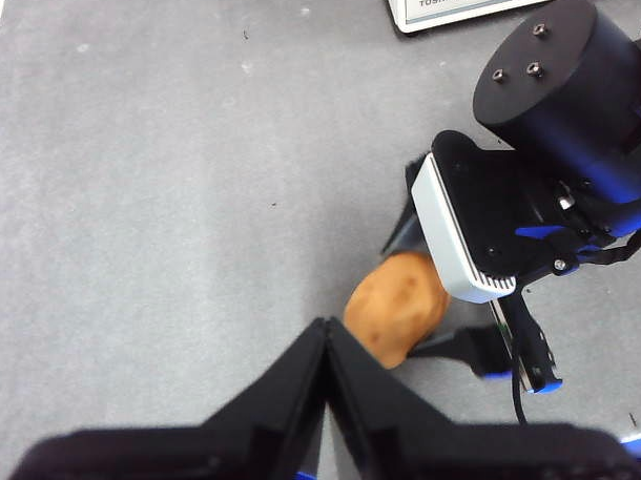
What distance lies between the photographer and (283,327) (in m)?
0.396

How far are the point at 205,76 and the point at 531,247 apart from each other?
1.467 feet

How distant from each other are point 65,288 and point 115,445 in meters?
0.450

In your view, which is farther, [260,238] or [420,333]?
[260,238]

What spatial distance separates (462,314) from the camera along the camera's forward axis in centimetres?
37.3

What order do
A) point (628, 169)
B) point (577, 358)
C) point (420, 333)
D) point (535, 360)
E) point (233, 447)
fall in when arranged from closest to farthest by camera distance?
point (233, 447), point (628, 169), point (535, 360), point (420, 333), point (577, 358)

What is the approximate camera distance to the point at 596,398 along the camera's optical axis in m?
0.330

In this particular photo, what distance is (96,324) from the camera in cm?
42.8

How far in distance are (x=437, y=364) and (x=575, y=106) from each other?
0.233 metres

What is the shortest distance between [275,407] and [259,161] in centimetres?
41.4

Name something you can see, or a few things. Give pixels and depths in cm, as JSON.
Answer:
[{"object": "potato", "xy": [396, 309], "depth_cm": 28.3}]

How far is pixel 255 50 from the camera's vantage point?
553 mm

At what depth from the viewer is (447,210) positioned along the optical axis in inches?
8.34

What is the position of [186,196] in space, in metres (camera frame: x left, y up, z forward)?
(0.133, 0.043, 0.475)

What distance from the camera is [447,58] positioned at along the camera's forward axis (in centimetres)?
49.6

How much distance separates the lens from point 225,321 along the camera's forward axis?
40.7 cm

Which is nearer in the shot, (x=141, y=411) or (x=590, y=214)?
(x=590, y=214)

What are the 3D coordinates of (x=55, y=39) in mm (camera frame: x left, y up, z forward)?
(349, 265, 632)
